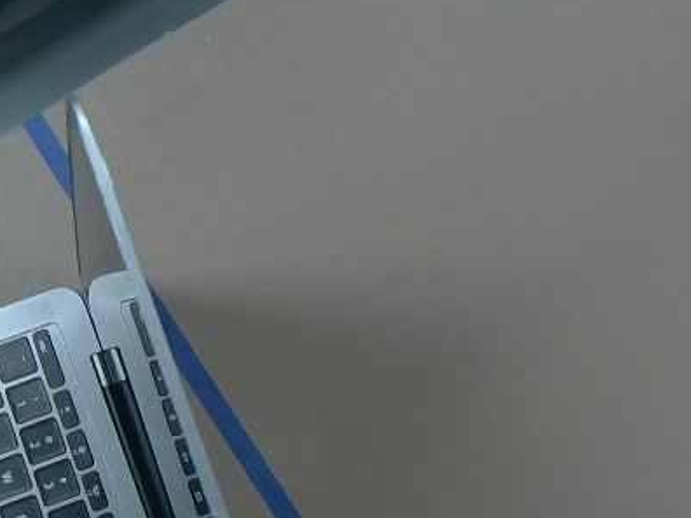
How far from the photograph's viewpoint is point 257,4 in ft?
1.321

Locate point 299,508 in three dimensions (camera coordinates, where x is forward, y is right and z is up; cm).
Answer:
(37.0, -2.1, -11.6)

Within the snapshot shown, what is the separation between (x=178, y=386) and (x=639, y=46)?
12.79 inches

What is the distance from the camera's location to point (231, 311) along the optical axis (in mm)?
382

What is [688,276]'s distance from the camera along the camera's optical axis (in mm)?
388

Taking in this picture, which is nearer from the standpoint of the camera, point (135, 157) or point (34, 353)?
point (34, 353)

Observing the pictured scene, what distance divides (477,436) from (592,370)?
2.50 inches

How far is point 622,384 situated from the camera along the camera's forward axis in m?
0.381

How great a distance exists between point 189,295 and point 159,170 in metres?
0.062

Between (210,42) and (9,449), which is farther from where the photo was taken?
(210,42)

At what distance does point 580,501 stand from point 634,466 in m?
0.031

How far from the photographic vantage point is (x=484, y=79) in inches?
15.74

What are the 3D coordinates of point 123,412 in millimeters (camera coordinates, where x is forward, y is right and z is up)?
(361, -99, -69)

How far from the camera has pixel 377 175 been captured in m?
0.392

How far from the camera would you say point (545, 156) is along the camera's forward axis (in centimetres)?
39.5

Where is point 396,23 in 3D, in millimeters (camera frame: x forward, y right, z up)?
(403, 25, 115)

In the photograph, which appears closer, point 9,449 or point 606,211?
point 9,449

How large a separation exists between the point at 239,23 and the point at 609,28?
182 mm

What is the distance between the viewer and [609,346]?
383 mm

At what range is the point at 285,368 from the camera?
0.379m

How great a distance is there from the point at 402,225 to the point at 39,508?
208 millimetres
